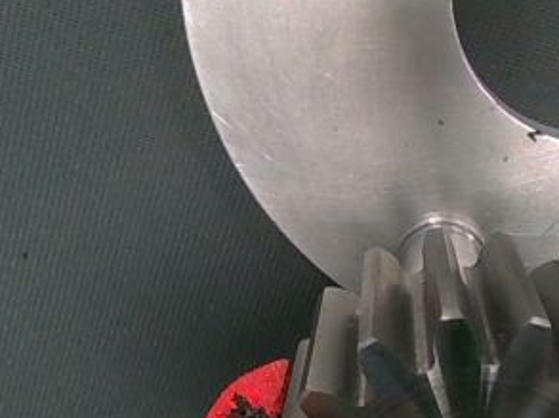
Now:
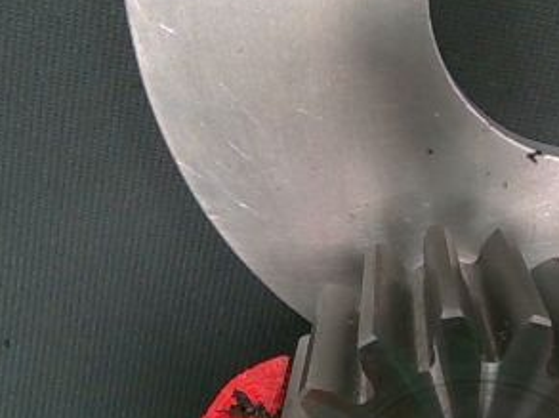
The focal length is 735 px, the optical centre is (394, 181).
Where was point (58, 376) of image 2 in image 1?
[73, 300]
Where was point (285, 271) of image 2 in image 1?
[299, 220]
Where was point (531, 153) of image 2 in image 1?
[531, 132]
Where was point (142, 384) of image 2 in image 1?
[151, 314]
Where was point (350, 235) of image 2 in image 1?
[361, 192]
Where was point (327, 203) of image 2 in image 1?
[341, 160]
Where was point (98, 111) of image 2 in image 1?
[135, 57]
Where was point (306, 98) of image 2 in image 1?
[332, 62]
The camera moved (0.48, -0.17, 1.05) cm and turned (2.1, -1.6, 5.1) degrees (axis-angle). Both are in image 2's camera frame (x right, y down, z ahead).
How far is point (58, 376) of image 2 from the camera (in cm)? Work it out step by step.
In image 1: (73, 300)
Lens distortion: small
Corrected for the turn = (73, 300) rotated by (-2.1, 1.6, -5.1) degrees = (108, 353)
Parallax in x = 108 - 58 = 50 px
Pixels from centre = 108 - 394 = -286 px
Depth = (focal length · move right - pixels from centre · move ahead) / parallax = (735 · 0.48 - (-286) · 1.05) / 50 = (352.8 - (-300.3)) / 50 = 653.1 / 50 = 13.1 cm
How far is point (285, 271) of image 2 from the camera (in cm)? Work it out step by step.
In image 1: (299, 220)
Lens distortion: small
Corrected for the turn = (299, 220) rotated by (-2.1, 1.6, -5.1) degrees = (325, 254)
Parallax in x = 325 - 285 = 40 px
Pixels from centre = 325 - 394 = -69 px
Depth = (focal length · move right - pixels from centre · move ahead) / parallax = (735 · 0.48 - (-69) · 1.05) / 40 = (352.8 - (-72.45)) / 40 = 425.25 / 40 = 10.6 cm
